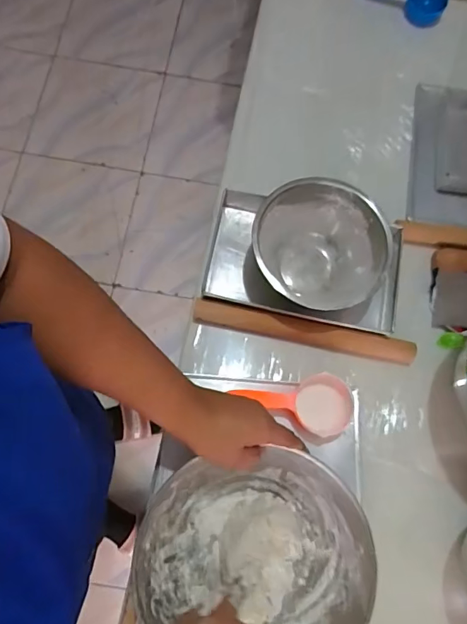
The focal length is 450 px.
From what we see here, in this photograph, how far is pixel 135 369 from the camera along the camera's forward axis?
404 millimetres

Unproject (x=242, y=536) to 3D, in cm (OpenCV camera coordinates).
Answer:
(0.9, 24.7, 50.2)

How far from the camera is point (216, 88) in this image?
162.4 centimetres

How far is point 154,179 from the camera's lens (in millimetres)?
1494

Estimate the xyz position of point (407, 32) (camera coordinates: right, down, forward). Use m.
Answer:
(0.305, -0.488, 0.797)

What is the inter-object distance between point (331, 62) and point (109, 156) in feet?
2.946

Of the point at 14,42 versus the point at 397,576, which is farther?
the point at 14,42

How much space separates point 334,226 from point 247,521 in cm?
40.0

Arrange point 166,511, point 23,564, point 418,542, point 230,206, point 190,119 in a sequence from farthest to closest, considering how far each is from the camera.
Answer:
point 190,119 > point 230,206 > point 418,542 > point 166,511 > point 23,564

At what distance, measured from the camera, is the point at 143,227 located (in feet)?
4.824

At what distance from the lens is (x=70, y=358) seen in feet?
1.250

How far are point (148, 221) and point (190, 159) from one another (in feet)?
0.829

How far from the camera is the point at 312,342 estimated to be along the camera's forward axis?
0.624 meters

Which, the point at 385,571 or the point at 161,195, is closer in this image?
the point at 385,571

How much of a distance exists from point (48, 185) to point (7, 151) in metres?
0.193

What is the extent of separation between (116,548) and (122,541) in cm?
2.3

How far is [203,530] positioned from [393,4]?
0.885 m

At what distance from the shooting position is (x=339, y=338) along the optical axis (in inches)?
24.13

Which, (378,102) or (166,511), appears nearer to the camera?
(166,511)

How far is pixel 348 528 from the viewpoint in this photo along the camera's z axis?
505 millimetres

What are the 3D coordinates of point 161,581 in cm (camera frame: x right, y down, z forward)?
(-7.8, 29.2, 49.2)

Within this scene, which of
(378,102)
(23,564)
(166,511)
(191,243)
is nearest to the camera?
(23,564)

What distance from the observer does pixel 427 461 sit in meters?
0.594
